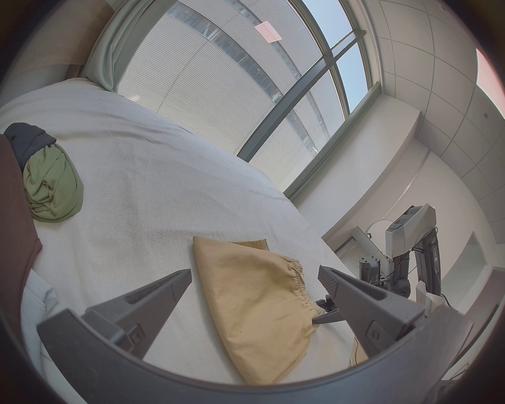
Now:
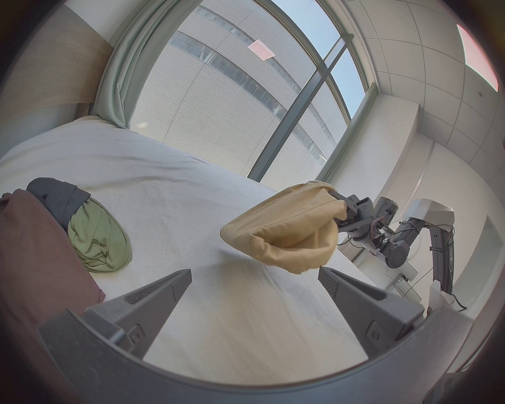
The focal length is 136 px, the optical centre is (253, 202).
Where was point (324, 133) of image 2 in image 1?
[319, 124]
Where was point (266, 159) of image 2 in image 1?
[257, 140]
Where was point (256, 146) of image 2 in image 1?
[248, 126]
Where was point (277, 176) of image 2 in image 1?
[266, 160]
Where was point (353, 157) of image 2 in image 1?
[345, 152]
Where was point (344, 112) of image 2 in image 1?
[344, 105]
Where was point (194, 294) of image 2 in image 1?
[143, 260]
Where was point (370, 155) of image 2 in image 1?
[363, 153]
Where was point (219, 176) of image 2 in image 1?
[204, 149]
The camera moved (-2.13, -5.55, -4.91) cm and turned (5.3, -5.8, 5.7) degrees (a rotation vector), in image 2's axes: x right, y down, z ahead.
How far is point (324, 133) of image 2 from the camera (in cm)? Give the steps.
Match in image 1: (319, 124)
Lens distortion: too large to triangulate
Depth by eye ≈ 169.2 cm
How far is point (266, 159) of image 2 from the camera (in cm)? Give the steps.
Match in image 1: (257, 140)
Lens distortion: small
With the camera's turn undone = (257, 140) rotated by (-5.3, 5.8, -5.7) degrees = (265, 154)
Disparity in y = 154 - 159 = -5 px, too small to triangulate
Depth by eye ≈ 143.9 cm
